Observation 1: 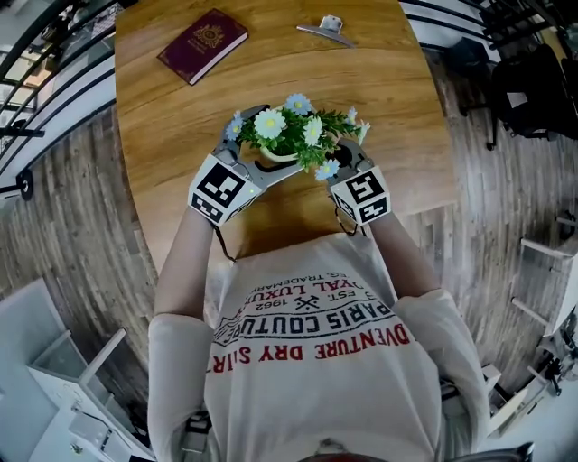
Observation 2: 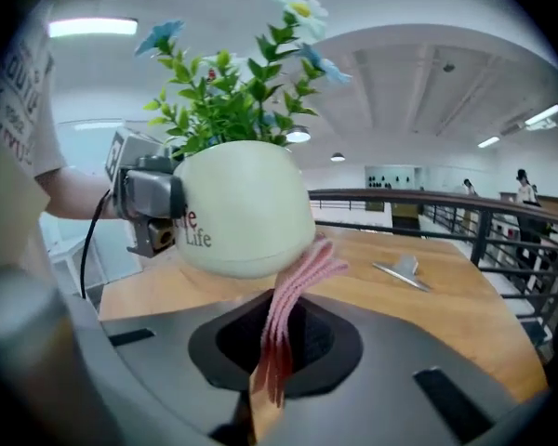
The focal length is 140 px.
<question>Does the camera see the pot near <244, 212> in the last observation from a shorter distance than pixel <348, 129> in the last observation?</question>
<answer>yes</answer>
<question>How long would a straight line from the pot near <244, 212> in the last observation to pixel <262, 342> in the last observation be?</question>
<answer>0.09 metres</answer>
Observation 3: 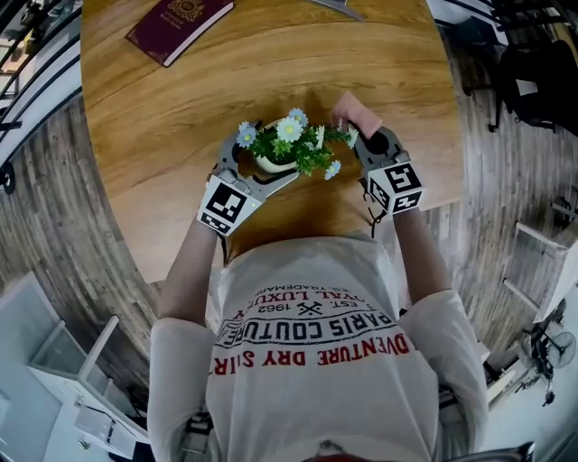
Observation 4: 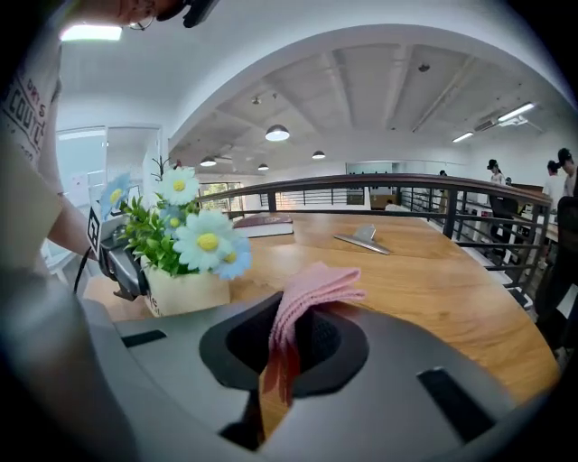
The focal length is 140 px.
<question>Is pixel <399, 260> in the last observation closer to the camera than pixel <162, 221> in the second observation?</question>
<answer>no</answer>
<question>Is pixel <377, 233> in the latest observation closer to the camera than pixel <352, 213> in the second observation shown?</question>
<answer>yes</answer>
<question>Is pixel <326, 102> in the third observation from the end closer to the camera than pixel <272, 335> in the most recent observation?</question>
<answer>no</answer>
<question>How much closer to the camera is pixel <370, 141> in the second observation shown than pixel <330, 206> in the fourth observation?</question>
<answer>1.81 metres</answer>
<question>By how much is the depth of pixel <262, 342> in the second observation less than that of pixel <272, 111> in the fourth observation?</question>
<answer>3.19 metres</answer>
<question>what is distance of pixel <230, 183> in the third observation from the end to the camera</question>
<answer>0.07 metres</answer>
